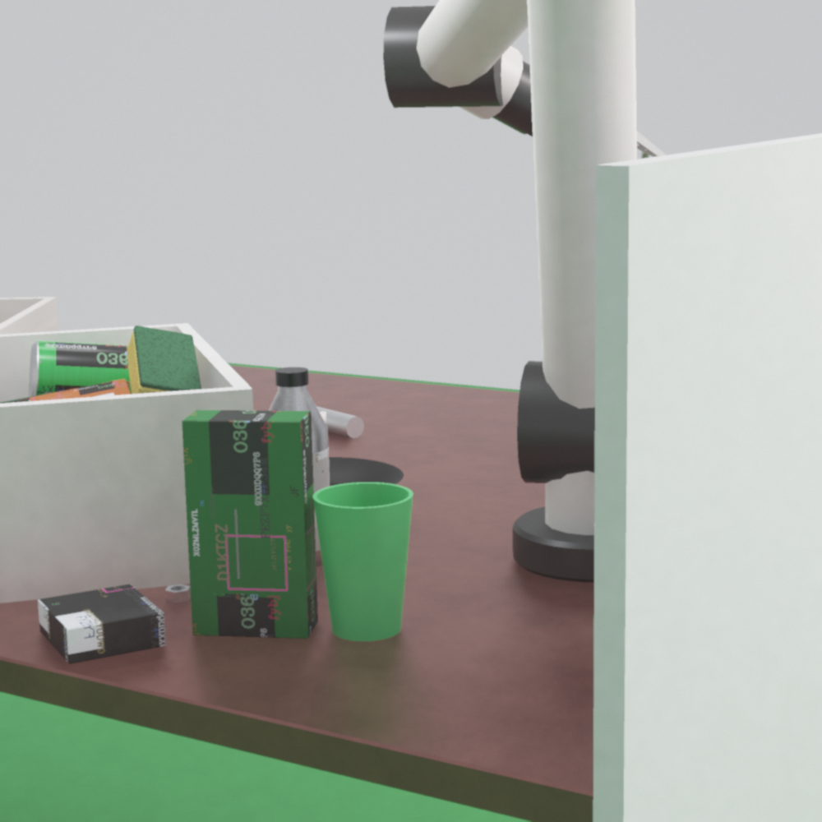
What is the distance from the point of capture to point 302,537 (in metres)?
1.243

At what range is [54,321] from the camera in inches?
78.32

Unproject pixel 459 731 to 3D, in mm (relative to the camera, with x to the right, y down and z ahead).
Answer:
(32, 216, 1077)

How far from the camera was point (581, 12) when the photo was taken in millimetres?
1227

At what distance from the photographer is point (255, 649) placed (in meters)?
1.239

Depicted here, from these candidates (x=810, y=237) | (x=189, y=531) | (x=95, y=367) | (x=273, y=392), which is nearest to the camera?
(x=810, y=237)

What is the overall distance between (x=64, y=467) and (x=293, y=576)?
0.241m

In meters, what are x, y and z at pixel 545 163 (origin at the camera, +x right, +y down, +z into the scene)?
(0.109, -0.201, 1.298)

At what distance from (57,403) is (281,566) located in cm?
25.1

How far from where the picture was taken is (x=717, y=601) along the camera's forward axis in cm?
107.3

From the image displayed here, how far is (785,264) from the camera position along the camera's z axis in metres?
1.135

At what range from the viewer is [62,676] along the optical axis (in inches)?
47.32

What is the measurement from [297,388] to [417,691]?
1.211 feet

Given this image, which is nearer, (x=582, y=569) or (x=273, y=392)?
(x=582, y=569)

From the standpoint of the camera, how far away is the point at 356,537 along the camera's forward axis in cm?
122.6

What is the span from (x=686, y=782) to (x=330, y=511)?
343 millimetres

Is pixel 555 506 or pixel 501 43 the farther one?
pixel 501 43
